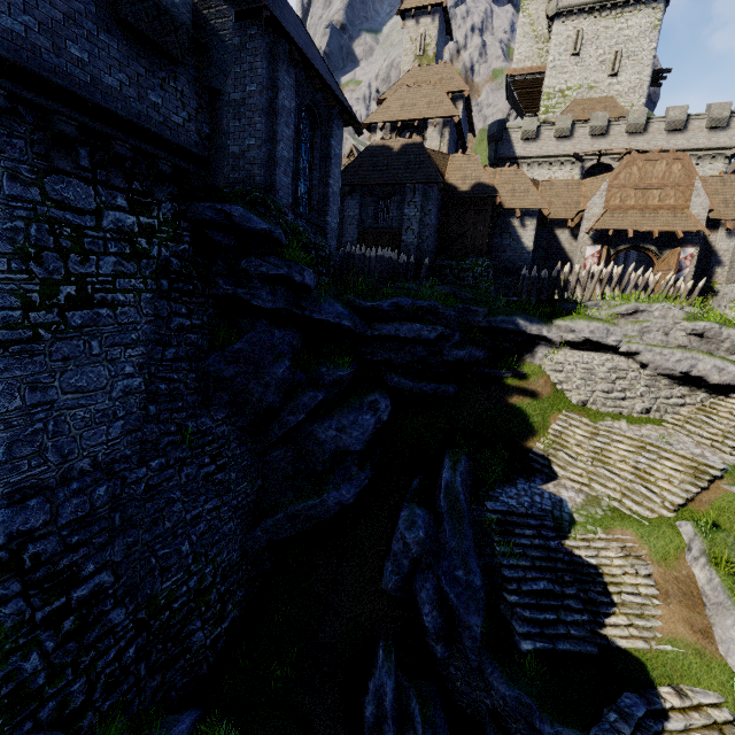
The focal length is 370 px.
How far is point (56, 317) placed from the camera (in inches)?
272

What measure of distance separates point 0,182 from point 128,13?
387 cm

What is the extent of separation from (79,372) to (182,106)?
6290 mm

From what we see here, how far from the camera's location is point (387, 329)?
14.2m

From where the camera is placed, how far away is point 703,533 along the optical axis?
36.0ft

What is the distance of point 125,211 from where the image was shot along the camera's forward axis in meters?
7.85

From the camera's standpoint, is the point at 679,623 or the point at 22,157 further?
the point at 679,623

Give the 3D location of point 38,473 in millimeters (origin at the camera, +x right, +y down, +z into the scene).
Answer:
(-6243, 2016, 6973)

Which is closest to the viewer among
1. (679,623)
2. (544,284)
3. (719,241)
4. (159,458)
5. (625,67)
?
(159,458)

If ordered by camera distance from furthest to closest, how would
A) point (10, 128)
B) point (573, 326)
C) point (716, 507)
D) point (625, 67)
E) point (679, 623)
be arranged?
point (625, 67)
point (573, 326)
point (716, 507)
point (679, 623)
point (10, 128)

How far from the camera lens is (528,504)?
41.8 ft

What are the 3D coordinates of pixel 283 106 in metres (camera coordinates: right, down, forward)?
(-2.71, -8.38, 11.79)

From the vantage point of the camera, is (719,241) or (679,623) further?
(719,241)

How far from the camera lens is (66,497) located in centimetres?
728

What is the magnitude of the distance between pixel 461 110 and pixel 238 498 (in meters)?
30.9

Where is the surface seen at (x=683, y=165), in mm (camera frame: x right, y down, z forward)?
(18739, -11937, 21766)

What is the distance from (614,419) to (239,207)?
1757 cm

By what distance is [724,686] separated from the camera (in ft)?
29.3

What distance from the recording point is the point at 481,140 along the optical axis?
72.4 metres

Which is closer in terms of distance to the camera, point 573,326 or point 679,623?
point 679,623

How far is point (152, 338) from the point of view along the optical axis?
8.86 meters

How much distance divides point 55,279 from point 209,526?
744 centimetres

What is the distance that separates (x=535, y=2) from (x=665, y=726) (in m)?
60.5
